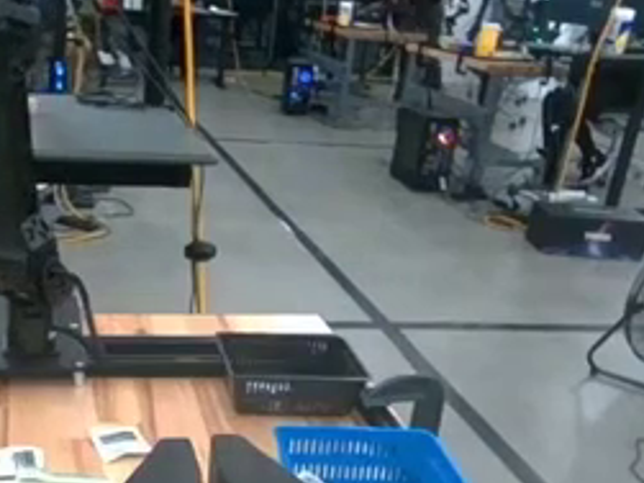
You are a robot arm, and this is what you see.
Input: Checking: how far is the surface at 596,432 from my camera right now? Tell me briefly.
Output: Its depth is about 2.85 m.
Input: How far does the surface at 596,432 sit from the surface at 596,294? Tell me briefly.
Output: Somewhere around 1.37 m.
Input: closer one? the surface at 499,479 / the surface at 558,109
Tell me briefly.
Output: The surface at 499,479 is closest.
